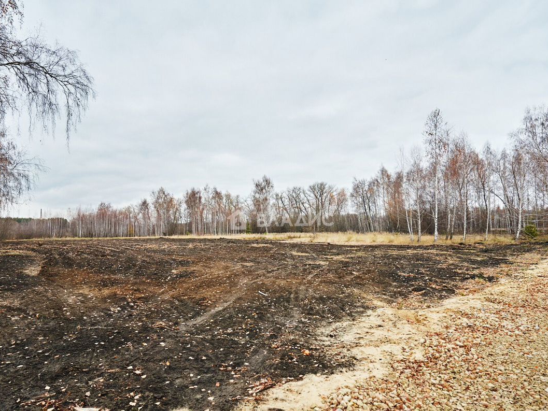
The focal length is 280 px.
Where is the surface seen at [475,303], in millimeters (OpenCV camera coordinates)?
(4982, 2429, 6709)

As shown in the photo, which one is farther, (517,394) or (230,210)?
(230,210)

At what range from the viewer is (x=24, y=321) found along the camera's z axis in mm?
5469

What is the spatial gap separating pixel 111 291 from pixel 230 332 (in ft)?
16.0

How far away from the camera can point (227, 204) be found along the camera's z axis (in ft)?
216

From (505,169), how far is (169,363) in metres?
36.0

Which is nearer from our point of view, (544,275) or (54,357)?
(54,357)

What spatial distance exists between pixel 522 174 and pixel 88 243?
1608 inches

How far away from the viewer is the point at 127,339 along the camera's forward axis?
4.91 metres

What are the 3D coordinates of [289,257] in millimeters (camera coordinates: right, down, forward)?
(957, 3197, 16777)

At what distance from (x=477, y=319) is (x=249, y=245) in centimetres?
2151

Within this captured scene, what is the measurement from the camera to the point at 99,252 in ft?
49.3

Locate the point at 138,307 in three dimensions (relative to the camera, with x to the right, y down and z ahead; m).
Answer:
(-3.40, 2.56, 7.02)

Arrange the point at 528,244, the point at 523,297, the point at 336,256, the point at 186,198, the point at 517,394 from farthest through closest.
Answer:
1. the point at 186,198
2. the point at 528,244
3. the point at 336,256
4. the point at 523,297
5. the point at 517,394

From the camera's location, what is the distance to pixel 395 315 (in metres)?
6.19

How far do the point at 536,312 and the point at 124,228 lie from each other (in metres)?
74.4

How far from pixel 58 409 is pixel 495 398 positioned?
4.58 meters

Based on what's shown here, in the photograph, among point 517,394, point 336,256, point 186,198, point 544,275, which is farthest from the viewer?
point 186,198

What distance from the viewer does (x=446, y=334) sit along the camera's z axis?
16.0 ft

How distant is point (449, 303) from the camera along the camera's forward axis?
6.96 m

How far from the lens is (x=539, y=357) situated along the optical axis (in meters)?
3.66

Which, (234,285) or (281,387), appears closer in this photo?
(281,387)

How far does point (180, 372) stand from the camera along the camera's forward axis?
3.83m
